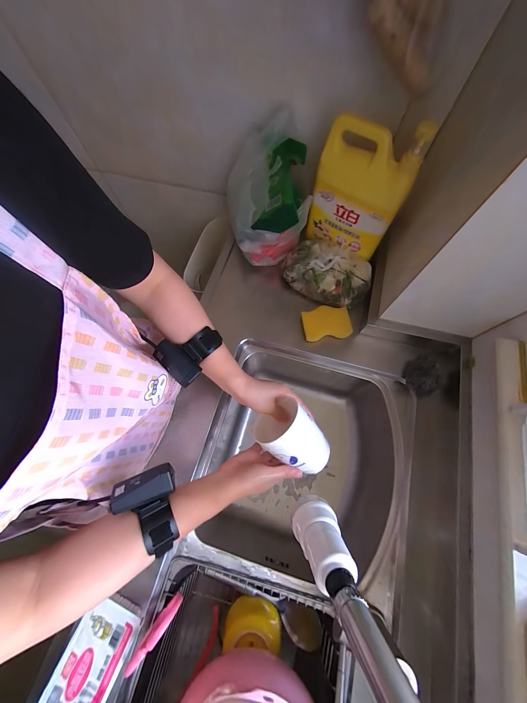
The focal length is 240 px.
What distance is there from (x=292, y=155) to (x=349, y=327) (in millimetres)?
376

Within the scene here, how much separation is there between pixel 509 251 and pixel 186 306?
425 millimetres

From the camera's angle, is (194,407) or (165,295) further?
(194,407)

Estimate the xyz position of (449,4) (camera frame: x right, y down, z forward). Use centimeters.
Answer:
(20.9, -38.9, 26.8)

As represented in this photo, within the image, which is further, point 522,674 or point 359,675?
point 359,675

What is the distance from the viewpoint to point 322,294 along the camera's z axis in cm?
54.0

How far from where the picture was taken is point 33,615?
209mm

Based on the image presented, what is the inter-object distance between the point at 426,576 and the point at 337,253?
2.444 ft

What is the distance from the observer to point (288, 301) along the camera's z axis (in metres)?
0.674

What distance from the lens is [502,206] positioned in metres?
0.254

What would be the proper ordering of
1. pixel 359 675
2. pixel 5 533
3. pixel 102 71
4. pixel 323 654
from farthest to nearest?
pixel 102 71 → pixel 359 675 → pixel 323 654 → pixel 5 533

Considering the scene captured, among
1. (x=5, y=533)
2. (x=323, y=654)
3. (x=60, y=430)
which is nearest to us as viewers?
(x=60, y=430)

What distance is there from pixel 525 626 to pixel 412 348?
41.6cm

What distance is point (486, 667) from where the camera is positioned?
313mm

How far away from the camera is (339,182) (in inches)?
19.27

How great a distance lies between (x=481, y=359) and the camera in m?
0.454

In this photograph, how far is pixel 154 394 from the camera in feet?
1.022

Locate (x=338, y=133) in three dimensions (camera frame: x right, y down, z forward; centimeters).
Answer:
(12.8, -37.3, 40.8)

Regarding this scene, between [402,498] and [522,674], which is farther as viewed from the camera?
[402,498]

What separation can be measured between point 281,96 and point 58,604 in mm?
841

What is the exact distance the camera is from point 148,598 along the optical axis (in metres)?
0.394

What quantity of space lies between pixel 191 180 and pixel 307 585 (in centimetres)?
94.8

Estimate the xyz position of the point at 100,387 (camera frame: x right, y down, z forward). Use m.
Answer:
(-0.157, 0.034, 0.230)
